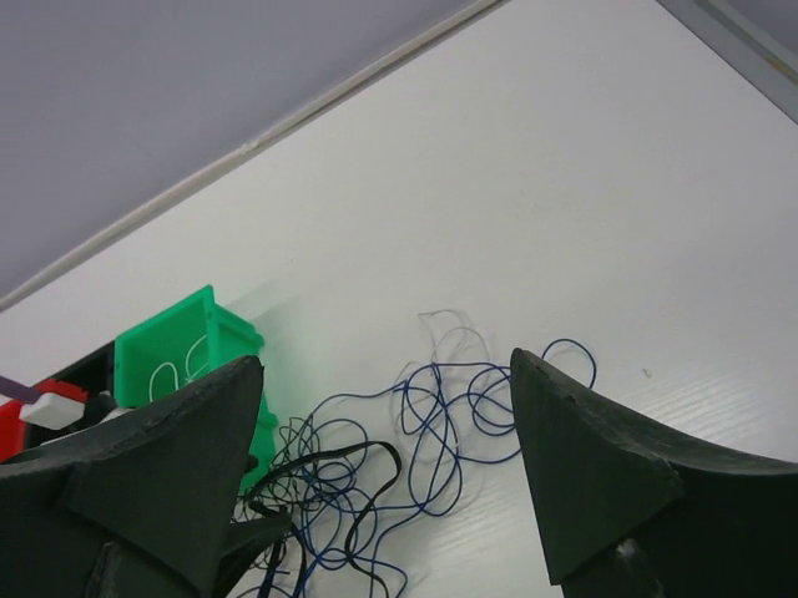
From the wrist camera, does the green plastic bin near (195, 335) show up left or right of the gripper?
Left

Estimate how much forward motion is left before the fingertips come level with the green plastic bin near (195, 335). Measure in centimeters.
Around 21.2 centimetres

